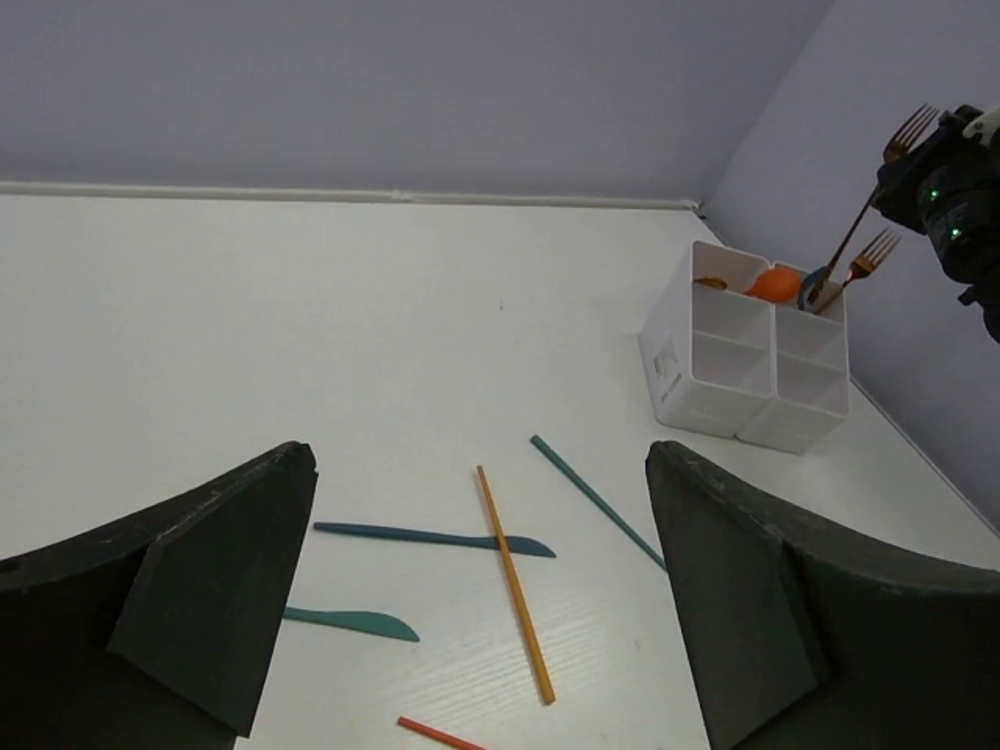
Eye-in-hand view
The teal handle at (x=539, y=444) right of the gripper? Yes
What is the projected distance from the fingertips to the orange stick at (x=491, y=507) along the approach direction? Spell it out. One hundred fifty-three millimetres
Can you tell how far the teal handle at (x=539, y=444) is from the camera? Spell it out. Five hundred fifty-seven millimetres
